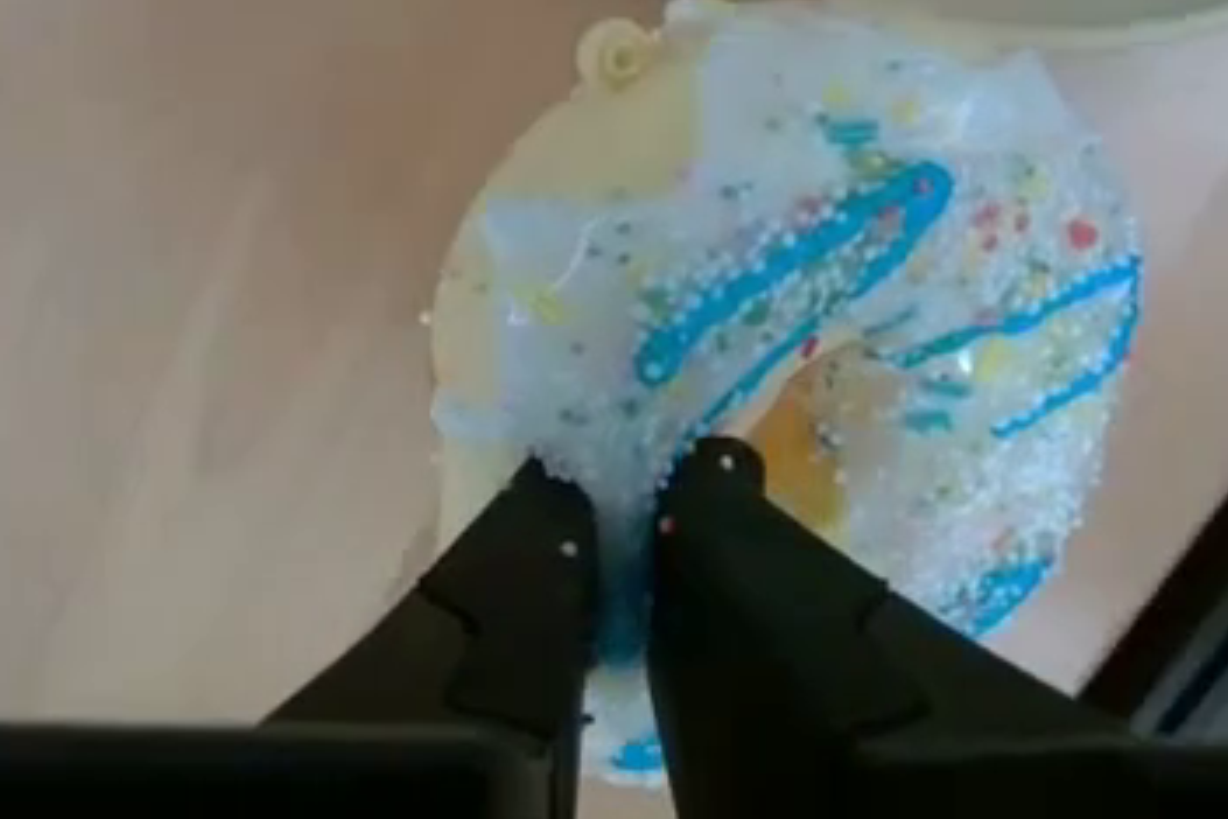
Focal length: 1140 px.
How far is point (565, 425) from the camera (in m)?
0.097
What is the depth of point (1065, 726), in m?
0.058
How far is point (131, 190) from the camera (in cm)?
14.8
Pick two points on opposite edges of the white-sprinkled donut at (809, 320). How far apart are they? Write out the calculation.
Real span ≈ 7.3 cm
Edge pixels: (443, 487), (1116, 183)
Span in the image = √((1116 - 443)² + (487 - 183)²) = 738 px
